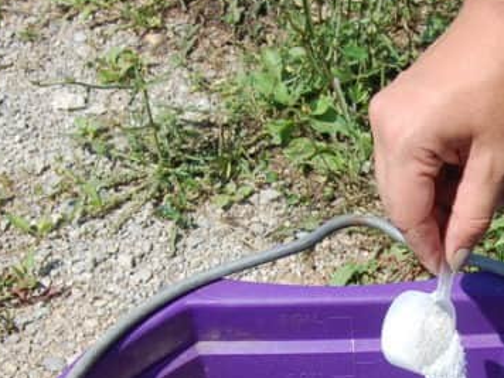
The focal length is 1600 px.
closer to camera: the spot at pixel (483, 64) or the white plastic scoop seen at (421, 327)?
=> spot at pixel (483, 64)
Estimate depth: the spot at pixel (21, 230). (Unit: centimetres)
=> 108.7
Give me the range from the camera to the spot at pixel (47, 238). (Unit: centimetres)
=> 108.5
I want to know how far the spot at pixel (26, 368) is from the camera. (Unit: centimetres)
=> 101.5
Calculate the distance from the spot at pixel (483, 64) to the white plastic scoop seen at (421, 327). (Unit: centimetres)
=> 14.1
